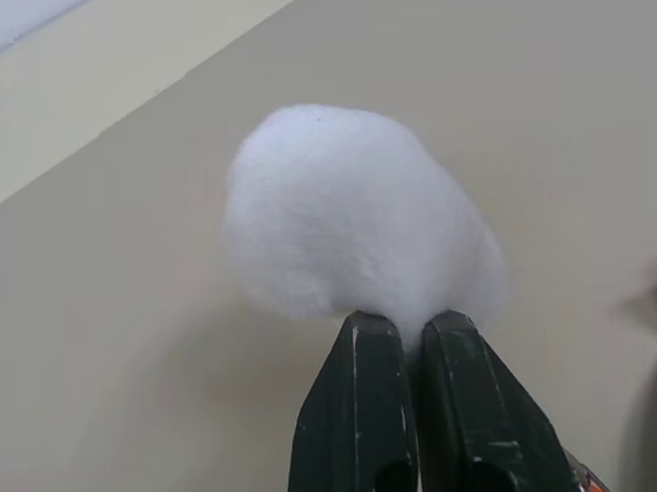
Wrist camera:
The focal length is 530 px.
distance from the spot at pixel [302, 200] to the spot at pixel [460, 199], in centimetres? 3.1 cm
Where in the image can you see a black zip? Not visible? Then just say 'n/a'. n/a
Locate the white fluffy puff and estimate the distance from the camera (centimetres). Not visible? Then just say 'n/a'. [343, 215], 8.9 cm
